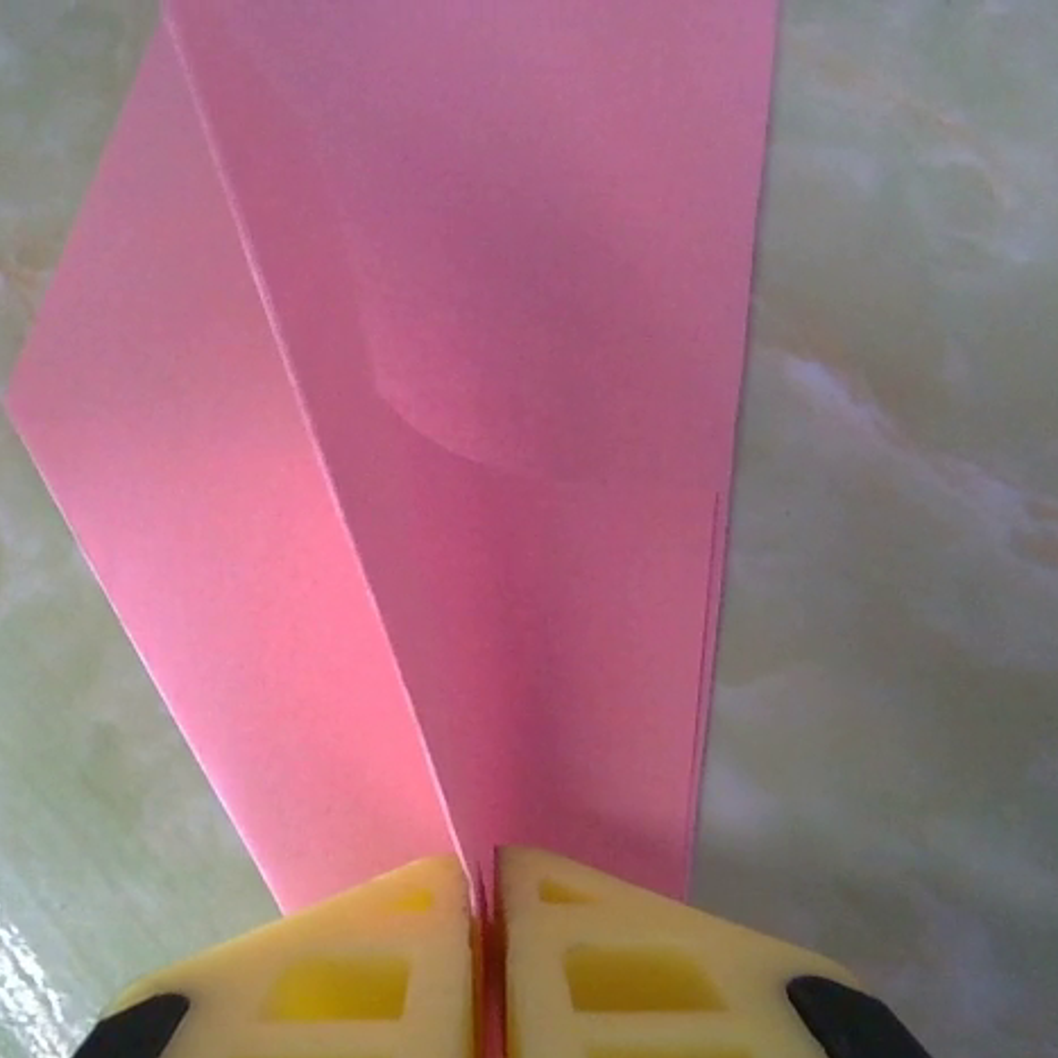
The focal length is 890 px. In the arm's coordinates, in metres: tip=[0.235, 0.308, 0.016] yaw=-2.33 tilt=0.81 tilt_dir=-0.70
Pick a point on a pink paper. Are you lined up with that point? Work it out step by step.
Pink paper: at (384, 463)
Spot straight below the gripper: (487, 890)
Gap right in the image ~ -0.011 m
Gap up in the image ~ 0.053 m
Image right, in the arm's axes = (cos(yaw), sin(yaw)) = (cos(-2.33), sin(-2.33)) = (-0.688, -0.725)
Image up, in the arm's axes = (-sin(yaw), cos(yaw)) = (0.725, -0.688)
Move = gap right * image right + gap up * image up = -0.011 * (-0.688, -0.725) + 0.053 * (0.725, -0.688) = (0.046, -0.028) m
Goal = tip + move = (0.235, 0.308) + (0.046, -0.028) = (0.281, 0.280) m
Length of the move = sqrt(0.046**2 + (-0.028)**2) = 0.054 m
Lined up (within 0.02 m)? 0.054 >= 0.02, so no
